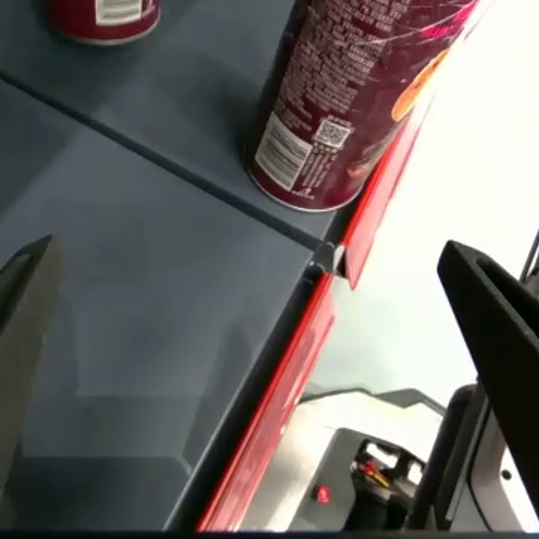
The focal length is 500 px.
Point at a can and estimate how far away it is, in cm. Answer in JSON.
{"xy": [361, 51], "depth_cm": 17.2}
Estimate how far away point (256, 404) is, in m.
0.21
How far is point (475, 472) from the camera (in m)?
0.39
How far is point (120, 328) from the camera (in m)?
0.21
